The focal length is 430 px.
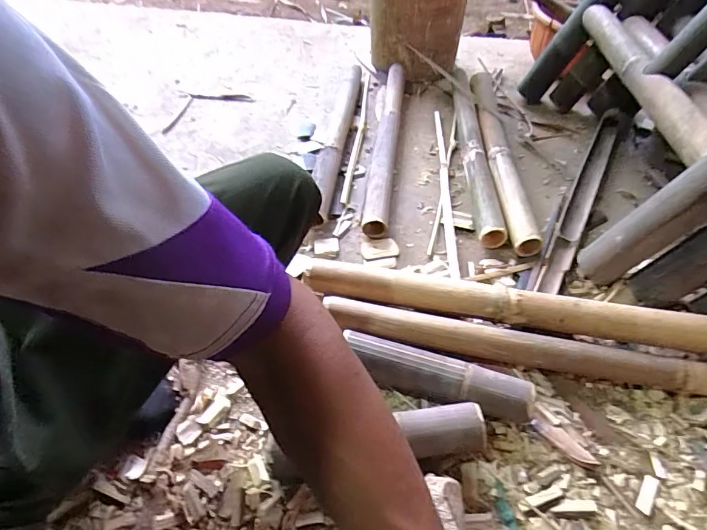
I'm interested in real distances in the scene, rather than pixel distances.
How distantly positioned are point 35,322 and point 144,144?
26.6 cm

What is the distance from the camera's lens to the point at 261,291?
0.24 meters

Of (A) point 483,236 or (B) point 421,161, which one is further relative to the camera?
(B) point 421,161

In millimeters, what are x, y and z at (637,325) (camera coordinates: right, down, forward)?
(402, 85, 586)

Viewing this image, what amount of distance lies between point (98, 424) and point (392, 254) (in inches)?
20.14

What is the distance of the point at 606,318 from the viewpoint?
23.36 inches

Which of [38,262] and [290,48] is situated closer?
[38,262]

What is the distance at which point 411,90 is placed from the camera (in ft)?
3.88

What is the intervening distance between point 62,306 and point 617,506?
2.000 ft

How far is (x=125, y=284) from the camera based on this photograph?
19.4 centimetres

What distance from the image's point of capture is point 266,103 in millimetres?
1136

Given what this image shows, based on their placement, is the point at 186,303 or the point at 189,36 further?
the point at 189,36

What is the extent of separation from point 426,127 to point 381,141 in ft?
0.57

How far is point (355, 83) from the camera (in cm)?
112.7

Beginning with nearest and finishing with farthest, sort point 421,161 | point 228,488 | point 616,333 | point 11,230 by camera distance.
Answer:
point 11,230
point 228,488
point 616,333
point 421,161

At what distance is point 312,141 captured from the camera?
100.4cm

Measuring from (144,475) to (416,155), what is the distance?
787mm

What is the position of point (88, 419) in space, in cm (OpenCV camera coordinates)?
(-24.7, 14.4, 40.7)

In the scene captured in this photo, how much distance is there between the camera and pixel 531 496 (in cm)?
51.0

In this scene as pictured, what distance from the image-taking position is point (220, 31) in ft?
4.51

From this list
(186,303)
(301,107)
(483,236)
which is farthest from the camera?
(301,107)

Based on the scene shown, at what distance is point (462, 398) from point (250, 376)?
36.3cm

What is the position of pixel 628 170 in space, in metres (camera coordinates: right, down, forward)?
(0.617, -0.213, 0.929)
